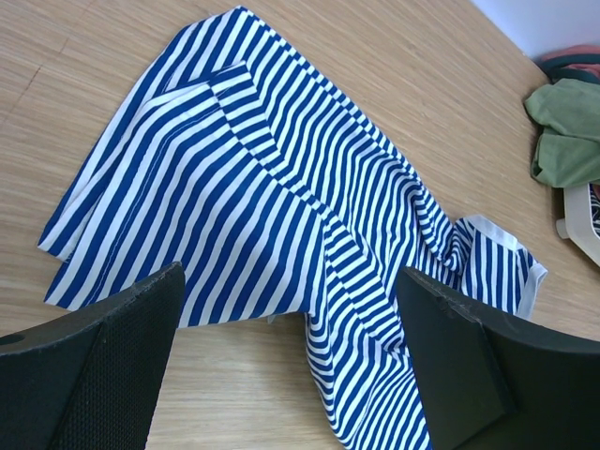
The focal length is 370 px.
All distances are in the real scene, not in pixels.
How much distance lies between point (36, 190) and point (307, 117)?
0.606ft

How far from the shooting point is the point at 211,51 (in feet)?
0.80

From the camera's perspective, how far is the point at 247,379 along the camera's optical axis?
230mm

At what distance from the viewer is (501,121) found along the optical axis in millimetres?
505

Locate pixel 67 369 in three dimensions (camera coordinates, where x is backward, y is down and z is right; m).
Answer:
(-0.071, 0.028, -0.045)

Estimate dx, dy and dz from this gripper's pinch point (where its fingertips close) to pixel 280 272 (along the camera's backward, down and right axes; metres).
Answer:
(-0.062, 0.008, -0.008)

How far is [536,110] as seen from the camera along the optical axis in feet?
1.82

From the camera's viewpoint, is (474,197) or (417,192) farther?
(474,197)

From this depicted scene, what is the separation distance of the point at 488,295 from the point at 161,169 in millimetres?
292

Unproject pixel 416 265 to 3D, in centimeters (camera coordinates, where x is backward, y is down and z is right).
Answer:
(-33.1, 3.5, 10.4)

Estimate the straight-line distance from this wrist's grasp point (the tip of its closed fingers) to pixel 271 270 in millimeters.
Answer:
64

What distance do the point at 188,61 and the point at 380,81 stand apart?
204 mm

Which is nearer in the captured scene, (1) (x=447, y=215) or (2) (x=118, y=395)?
(2) (x=118, y=395)

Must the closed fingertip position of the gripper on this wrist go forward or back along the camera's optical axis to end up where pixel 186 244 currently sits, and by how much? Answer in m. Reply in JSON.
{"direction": "forward", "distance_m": 0.063}

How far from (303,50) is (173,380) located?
0.27 metres

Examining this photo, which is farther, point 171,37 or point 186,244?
point 171,37

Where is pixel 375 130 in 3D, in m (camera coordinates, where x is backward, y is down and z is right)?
(-0.311, -0.081, 0.063)

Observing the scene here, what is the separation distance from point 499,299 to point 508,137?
0.28 metres

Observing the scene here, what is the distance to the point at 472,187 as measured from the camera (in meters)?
0.43

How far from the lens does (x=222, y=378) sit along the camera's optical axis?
0.725ft

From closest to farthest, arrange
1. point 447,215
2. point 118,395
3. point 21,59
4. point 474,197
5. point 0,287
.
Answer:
point 118,395 < point 0,287 < point 21,59 < point 447,215 < point 474,197

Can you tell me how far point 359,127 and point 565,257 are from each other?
1.427ft

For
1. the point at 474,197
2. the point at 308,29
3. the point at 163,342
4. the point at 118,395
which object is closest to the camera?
the point at 118,395

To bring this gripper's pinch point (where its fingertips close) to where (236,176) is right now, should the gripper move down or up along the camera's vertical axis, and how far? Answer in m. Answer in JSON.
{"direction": "up", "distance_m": 0.049}

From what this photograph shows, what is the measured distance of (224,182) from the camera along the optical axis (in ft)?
0.73

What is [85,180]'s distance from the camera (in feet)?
0.65

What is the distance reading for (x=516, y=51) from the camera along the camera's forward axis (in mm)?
586
